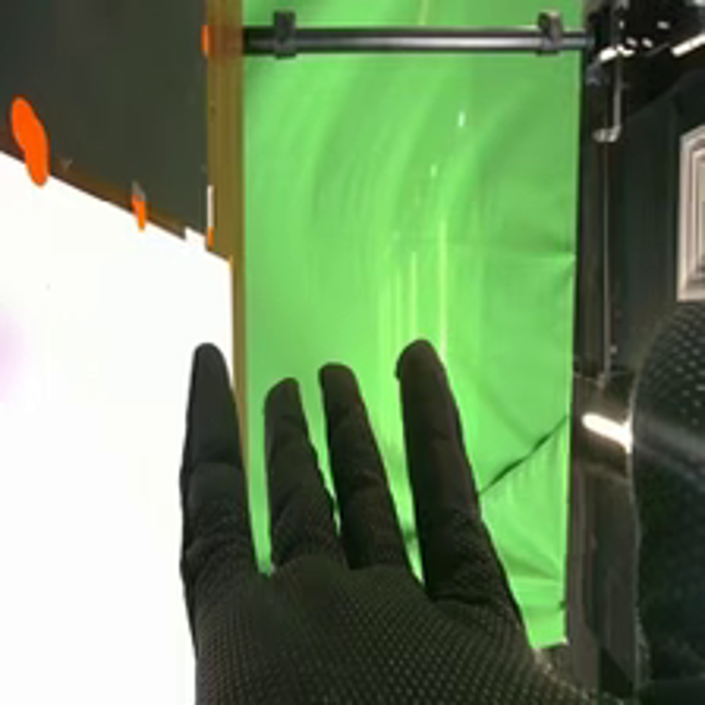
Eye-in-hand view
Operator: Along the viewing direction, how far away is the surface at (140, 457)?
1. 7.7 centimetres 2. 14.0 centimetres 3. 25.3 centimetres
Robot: 3. 25.3 centimetres
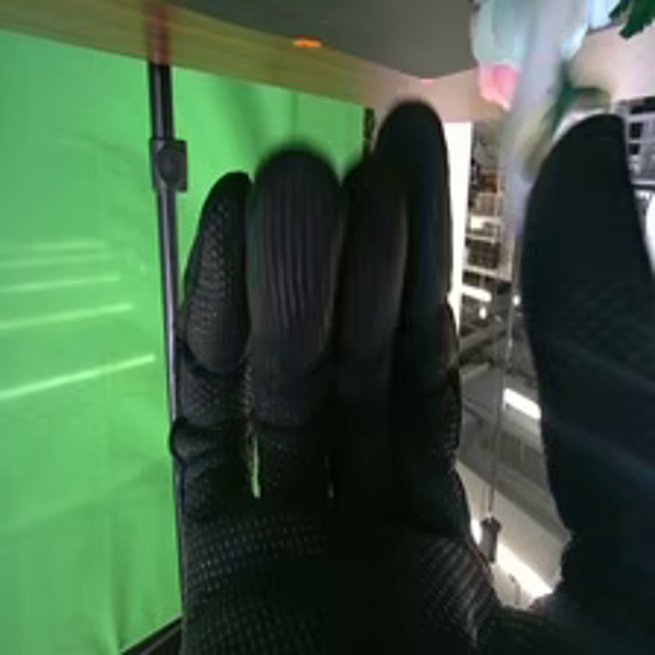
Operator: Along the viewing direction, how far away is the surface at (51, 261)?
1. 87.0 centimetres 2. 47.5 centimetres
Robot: 1. 87.0 centimetres
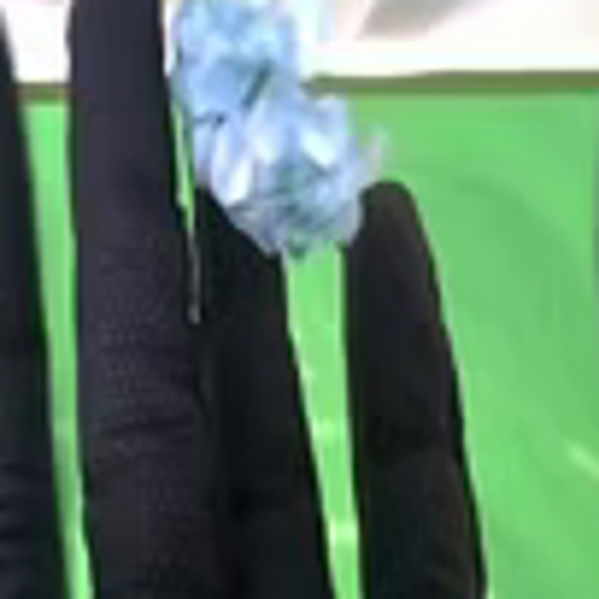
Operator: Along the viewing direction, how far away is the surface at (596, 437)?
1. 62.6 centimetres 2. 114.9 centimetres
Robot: 2. 114.9 centimetres
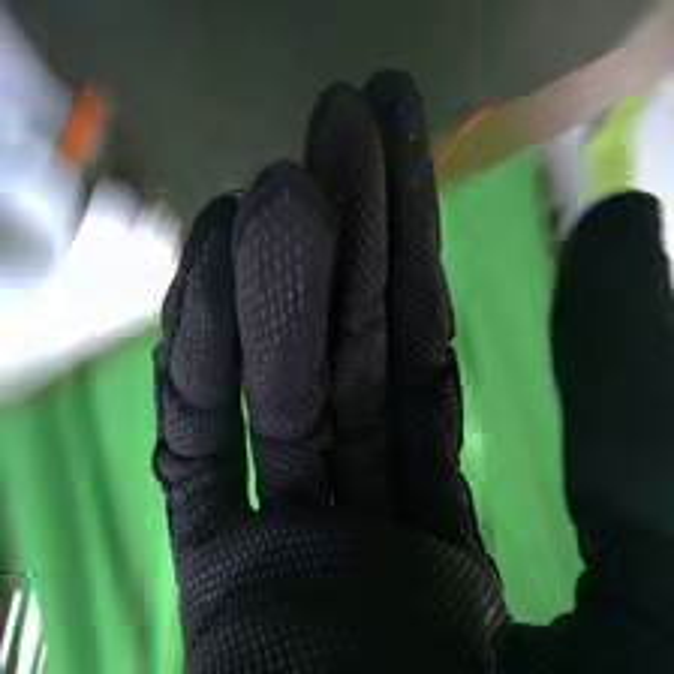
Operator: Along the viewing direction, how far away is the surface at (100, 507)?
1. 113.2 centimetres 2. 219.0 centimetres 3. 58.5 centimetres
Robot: 1. 113.2 centimetres
